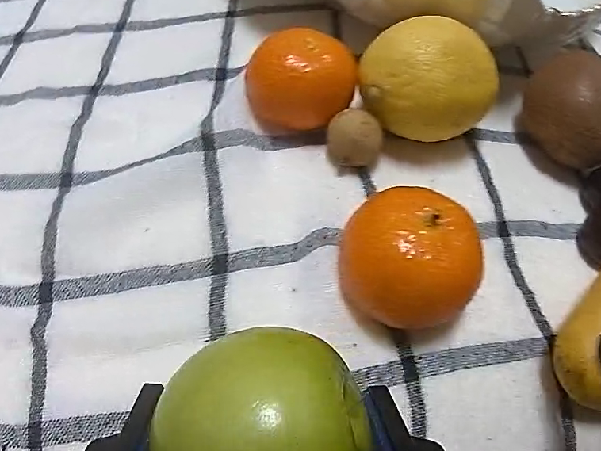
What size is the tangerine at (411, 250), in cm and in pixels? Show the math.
Actual size ≈ 4.3 cm
Edges: (411, 186), (411, 328)
Apparent size = 328 - 186 = 142 px
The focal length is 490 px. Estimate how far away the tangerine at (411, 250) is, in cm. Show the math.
Distance = focal length · actual size / apparent size = 490 · 4.3 / 142 = 14.8 cm
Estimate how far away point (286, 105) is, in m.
0.182
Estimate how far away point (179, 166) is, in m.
0.183
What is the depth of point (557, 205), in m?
0.193
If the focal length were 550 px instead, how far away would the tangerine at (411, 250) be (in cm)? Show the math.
Distance = focal length · actual size / apparent size = 550 · 4.3 / 142 = 16.7 cm
